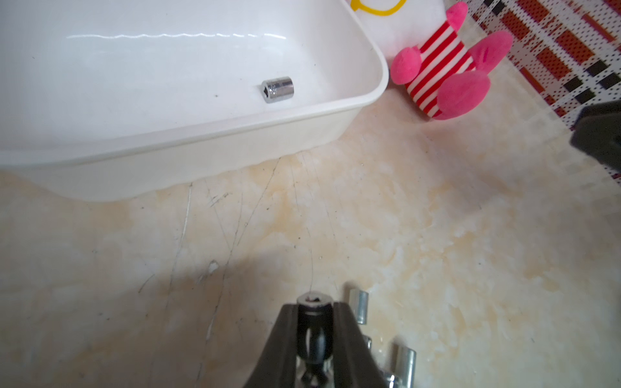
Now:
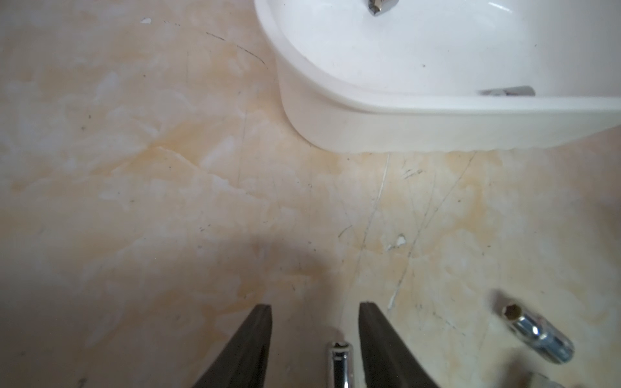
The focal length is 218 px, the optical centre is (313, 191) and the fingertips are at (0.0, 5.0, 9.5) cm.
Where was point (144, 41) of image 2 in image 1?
out of view
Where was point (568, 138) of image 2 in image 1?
[342, 130]
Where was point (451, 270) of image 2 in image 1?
[267, 274]
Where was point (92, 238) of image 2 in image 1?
out of view
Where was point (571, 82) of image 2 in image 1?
[343, 87]
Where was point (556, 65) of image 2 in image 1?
[330, 77]
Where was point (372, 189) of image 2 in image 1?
[175, 228]
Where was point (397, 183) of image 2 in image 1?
[203, 213]
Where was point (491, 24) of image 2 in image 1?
[279, 52]
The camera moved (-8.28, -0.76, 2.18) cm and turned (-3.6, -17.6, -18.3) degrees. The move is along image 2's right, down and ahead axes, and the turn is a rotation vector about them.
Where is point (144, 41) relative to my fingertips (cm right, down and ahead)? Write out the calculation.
In image 1: out of view, so can't triangulate
Depth by eye ≈ 15.0 cm
Right of the camera ≈ -11.6 cm
Down from the camera ≈ -9.7 cm
Offset = (right, down, depth) - fingertips = (-11.6, -9.7, 15.0) - (0.0, 5.0, 9.5) = (-11.6, -14.7, 5.5) cm
If I closed now, would that point be between the fingertips? no
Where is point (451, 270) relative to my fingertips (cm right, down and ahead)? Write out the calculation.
In image 1: (267, 274)
Lens distortion: small
With the camera's turn undone = (267, 274) rotated by (3.6, 17.6, 18.3) degrees = (313, 249)
Disparity in x = 313 - 451 = -138 px
Pixels from centre = 313 - 313 = 0 px
Depth = (focal length · move right - pixels from centre · move ahead) / disparity = (218 · (-8.28) - 0 · 2.18) / (-138) = (-1805.04 - 0) / (-138) = -1805.04 / (-138) = 13.1 cm
Right of the camera ≈ 8.3 cm
Down from the camera ≈ 4.4 cm
Offset = (right, down, depth) - fingertips = (8.3, 4.4, 13.1) - (0.0, 5.0, 9.5) = (8.3, -0.6, 3.6) cm
If I closed now, would that point be between the fingertips? no
